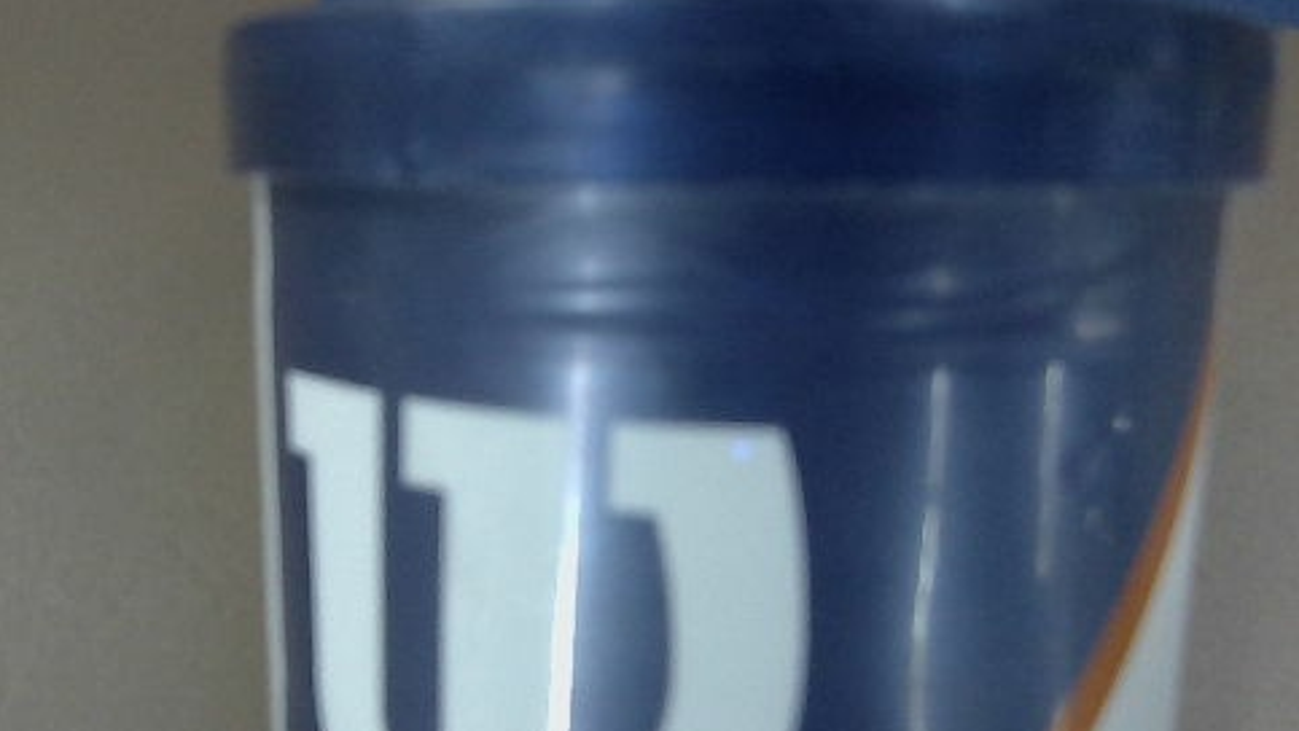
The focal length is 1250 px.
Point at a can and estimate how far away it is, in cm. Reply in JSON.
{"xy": [730, 339], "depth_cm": 11.4}
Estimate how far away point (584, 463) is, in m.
0.12
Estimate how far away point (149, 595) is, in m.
0.15
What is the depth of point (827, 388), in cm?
11.7
